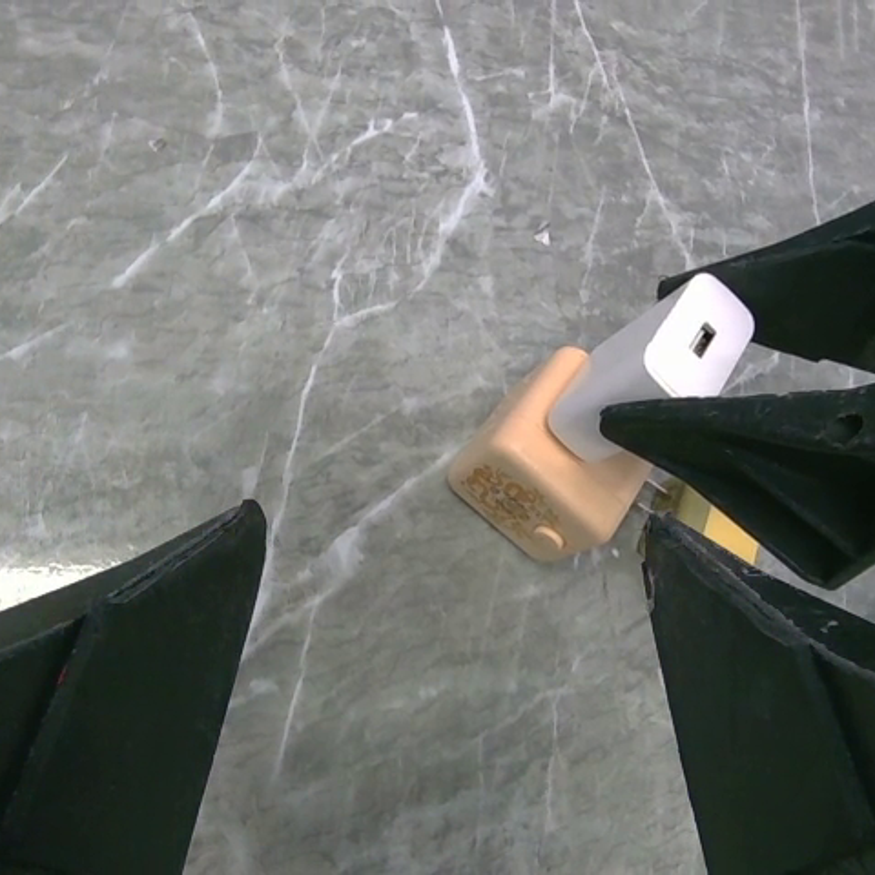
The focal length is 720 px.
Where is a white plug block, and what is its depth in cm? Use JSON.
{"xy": [679, 350], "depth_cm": 20.2}
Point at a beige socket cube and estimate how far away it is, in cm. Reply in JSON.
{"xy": [558, 502], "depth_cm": 25.3}
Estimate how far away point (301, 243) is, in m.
0.301
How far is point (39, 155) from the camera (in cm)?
26.7
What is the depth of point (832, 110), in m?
0.508
